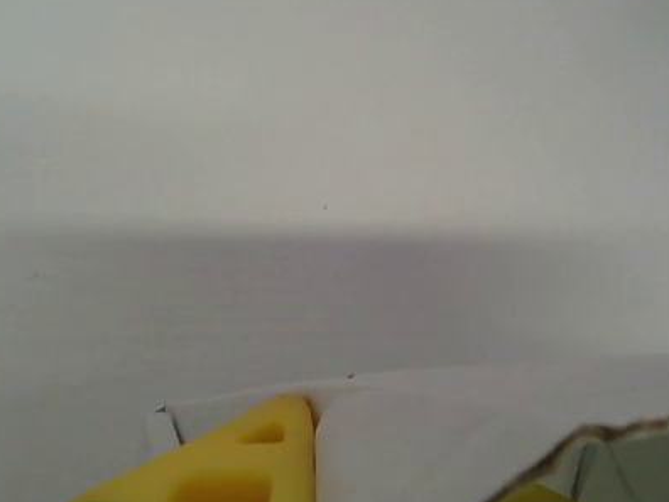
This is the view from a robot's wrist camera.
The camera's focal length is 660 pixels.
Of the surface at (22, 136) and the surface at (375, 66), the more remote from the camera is the surface at (375, 66).
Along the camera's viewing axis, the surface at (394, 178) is 11.1 inches out.
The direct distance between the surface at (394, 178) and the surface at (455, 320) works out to 2.6 inches.
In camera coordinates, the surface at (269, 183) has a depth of 9.8 inches.
